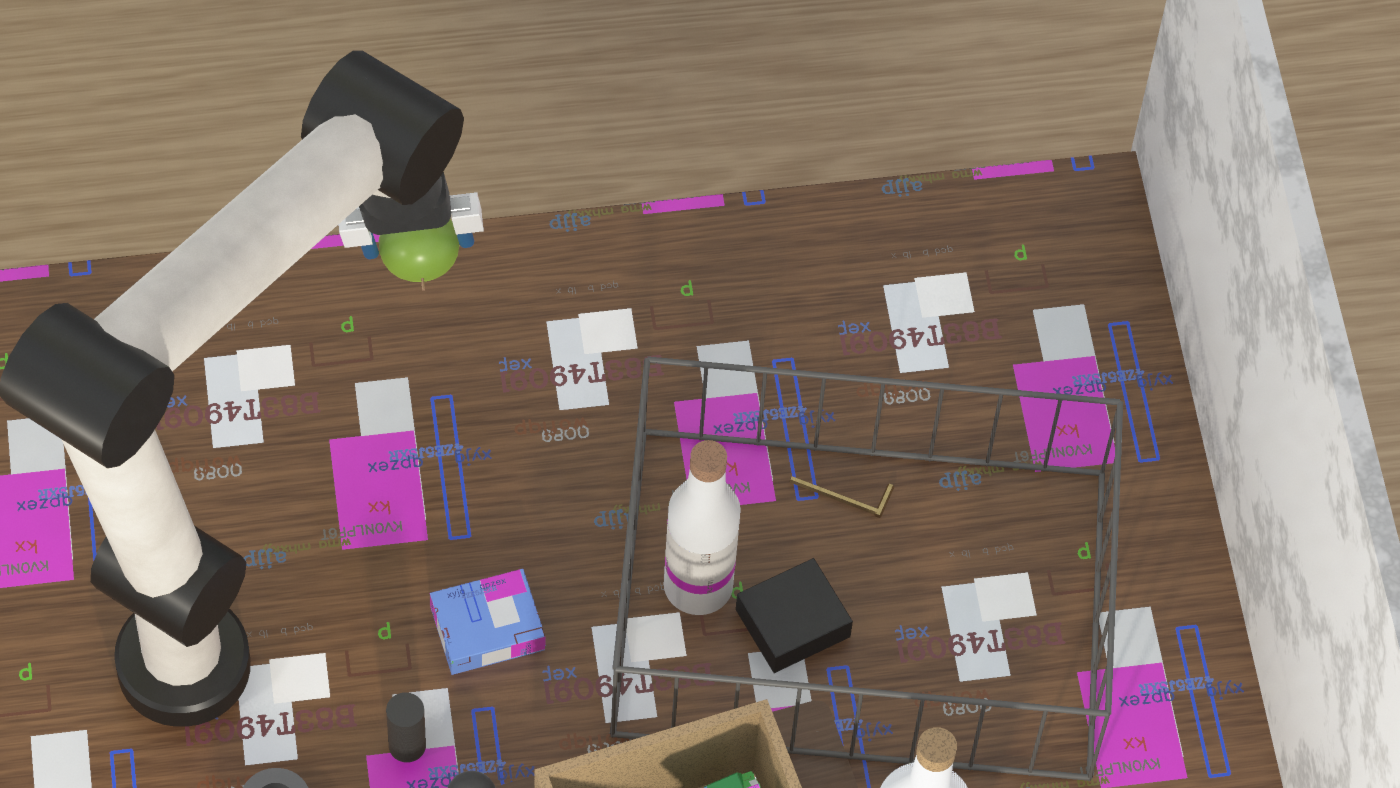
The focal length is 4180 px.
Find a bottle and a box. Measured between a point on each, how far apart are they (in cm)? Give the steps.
Bottle: pixel (702, 534), depth ≈ 345.9 cm
Box: pixel (487, 621), depth ≈ 354.3 cm
Difference across the image ≈ 19.8 cm
Depth difference = 354.3 - 345.9 = 8.4 cm
Distance = √(difference across the image² + depth difference²) = √(19.8² + 8.4²) = 21.5 cm
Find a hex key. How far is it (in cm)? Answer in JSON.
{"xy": [848, 500], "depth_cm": 363.7}
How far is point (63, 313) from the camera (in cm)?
301.8
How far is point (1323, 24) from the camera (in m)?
4.84
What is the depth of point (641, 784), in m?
3.46
